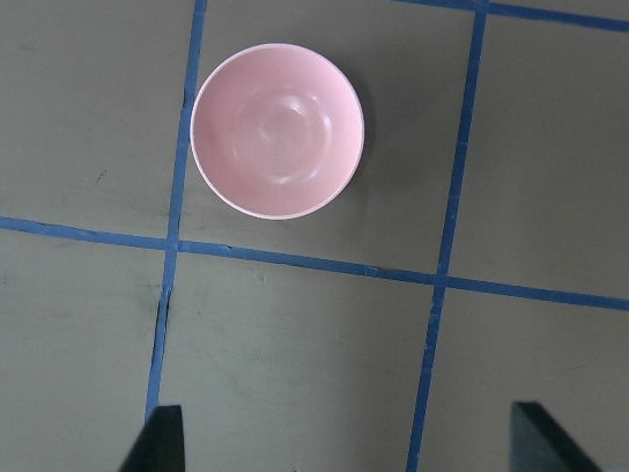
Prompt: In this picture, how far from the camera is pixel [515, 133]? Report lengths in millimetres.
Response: I'd say 464 millimeters.

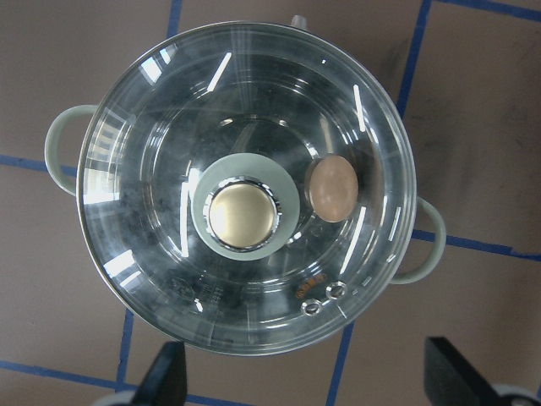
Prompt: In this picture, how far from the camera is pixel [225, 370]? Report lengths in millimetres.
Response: I'd say 445 millimeters.

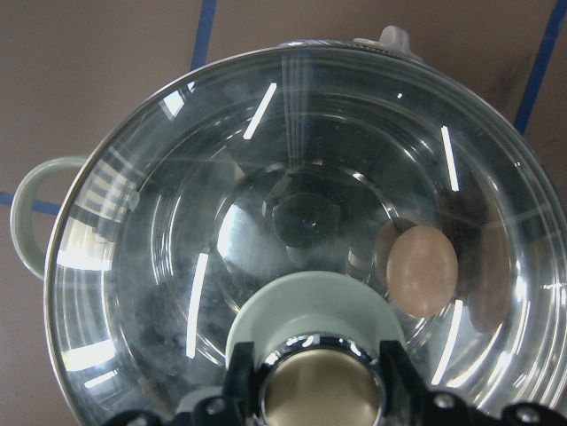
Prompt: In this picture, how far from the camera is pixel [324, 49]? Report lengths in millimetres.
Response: I'd say 178 millimeters.

